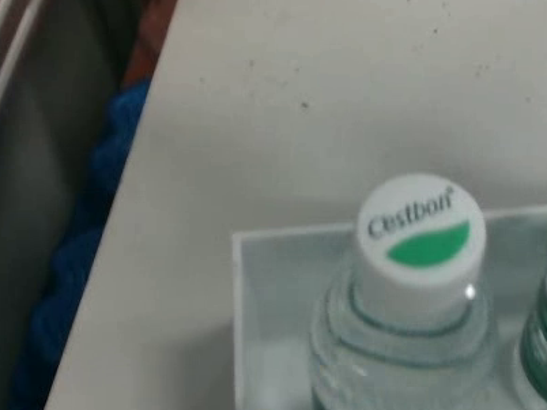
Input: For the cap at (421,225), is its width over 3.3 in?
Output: No
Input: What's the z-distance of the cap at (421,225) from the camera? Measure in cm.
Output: 22.6
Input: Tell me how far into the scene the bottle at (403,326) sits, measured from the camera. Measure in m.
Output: 0.242
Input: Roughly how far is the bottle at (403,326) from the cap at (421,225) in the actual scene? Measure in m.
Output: 0.033
